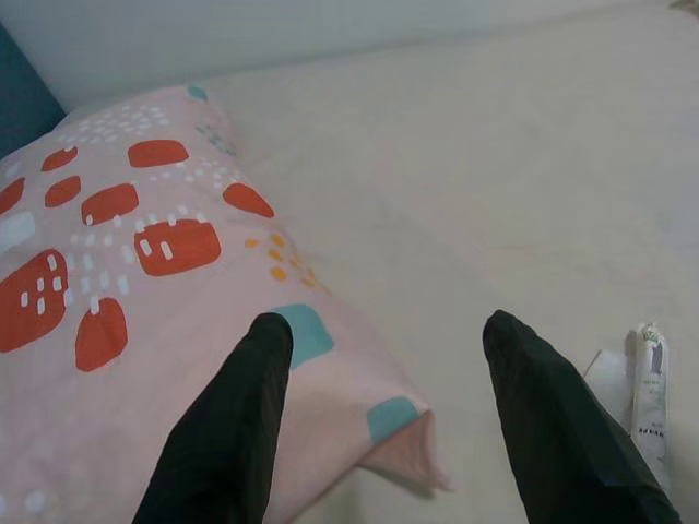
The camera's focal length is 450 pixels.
The z-distance from the camera to point column 161, row 480 is 6.2cm.
Point column 288, row 275 sits 33.7cm from the camera.
The estimated depth of point column 229, row 361 from the camera is 8.4cm.
Point column 332, row 465 appears at a camera distance of 27.3cm.
From where the picture was taken, point column 464, row 188 is about 54.2cm away.
The estimated depth of point column 191, row 31 from the camera is 81.9cm.
